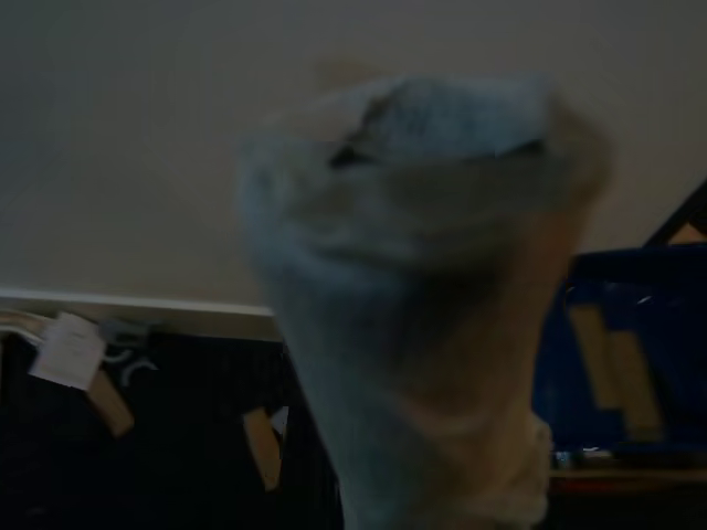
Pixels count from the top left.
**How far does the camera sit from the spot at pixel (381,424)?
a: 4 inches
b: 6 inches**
a: 4 inches

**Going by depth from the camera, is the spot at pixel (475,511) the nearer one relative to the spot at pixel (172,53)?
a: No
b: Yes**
b: Yes

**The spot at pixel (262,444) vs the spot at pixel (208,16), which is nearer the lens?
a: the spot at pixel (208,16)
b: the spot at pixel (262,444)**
a: the spot at pixel (208,16)

